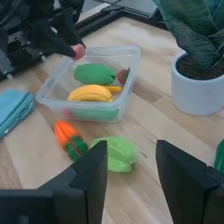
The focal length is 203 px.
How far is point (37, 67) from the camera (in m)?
0.576
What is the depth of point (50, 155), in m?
0.355
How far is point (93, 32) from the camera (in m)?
0.653
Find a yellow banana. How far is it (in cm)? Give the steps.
Position in the image: (92, 93)
Edge pixels: (69, 93), (111, 93)
Apparent size = 111 − 69 = 42 px
Actual size ≈ 8.5 cm
Distance from the camera = focal length × actual size ÷ apparent size = 203 × 8.5 ÷ 42 = 41.1 cm
